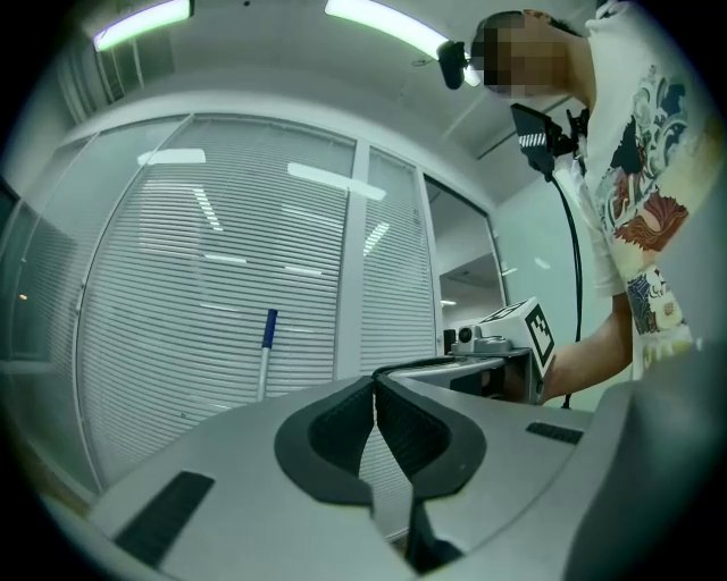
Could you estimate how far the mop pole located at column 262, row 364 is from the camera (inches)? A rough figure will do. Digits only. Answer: 17
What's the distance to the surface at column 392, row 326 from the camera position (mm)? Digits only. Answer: 723
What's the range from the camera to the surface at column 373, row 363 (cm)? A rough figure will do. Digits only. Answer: 65
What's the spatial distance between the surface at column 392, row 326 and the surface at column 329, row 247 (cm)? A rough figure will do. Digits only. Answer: 43
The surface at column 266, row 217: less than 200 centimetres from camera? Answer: yes
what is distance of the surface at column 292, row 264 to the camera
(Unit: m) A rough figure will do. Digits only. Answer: 0.62
